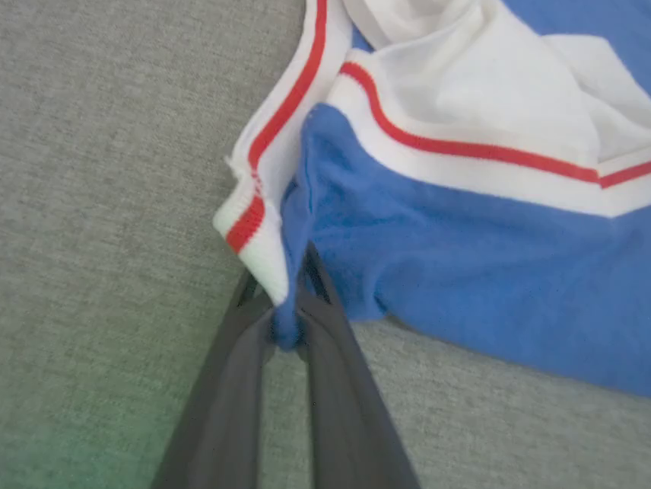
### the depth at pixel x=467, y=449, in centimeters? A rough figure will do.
11cm, roughly.

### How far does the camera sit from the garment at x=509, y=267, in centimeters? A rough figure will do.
Looks like 12cm.

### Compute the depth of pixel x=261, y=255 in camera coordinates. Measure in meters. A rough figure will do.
Its depth is about 0.08m.

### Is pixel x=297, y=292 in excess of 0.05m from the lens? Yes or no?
Yes

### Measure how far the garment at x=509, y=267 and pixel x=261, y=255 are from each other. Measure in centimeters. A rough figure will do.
The distance is about 8cm.

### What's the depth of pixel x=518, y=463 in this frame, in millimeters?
Roughly 112mm from the viewpoint.

